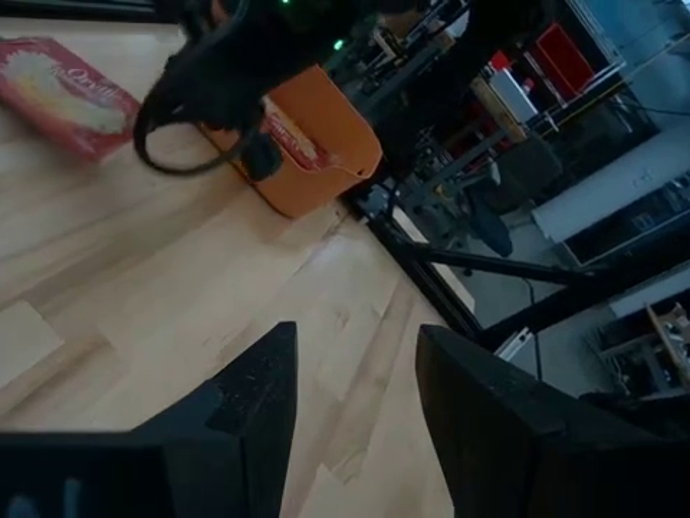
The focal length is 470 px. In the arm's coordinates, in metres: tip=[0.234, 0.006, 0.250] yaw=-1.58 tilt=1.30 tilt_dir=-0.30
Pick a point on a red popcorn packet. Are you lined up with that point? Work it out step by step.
Red popcorn packet: pixel (55, 91)
Spot straight below the gripper: below the picture
Error right in the picture ≈ -0.120 m
Error up in the picture ≈ 0.356 m
Picture right, in the arm's axes = (cos(yaw), sin(yaw)) = (cos(-1.58), sin(-1.58)) = (-0.009, -1.000)
Picture up, in the arm's axes = (-sin(yaw), cos(yaw)) = (1.000, -0.009)
Move = error right × picture right + error up × picture up = -0.120 × (-0.009, -1.000) + 0.356 × (1.000, -0.009) = (0.357, 0.117) m
New position = tip + move = (0.234, 0.006) + (0.357, 0.117) = (0.591, 0.123) m
Length of the move = √(0.357² + 0.117²) = 0.376 m
Lined up (within 0.02 m)? 0.376 ≥ 0.02, so no
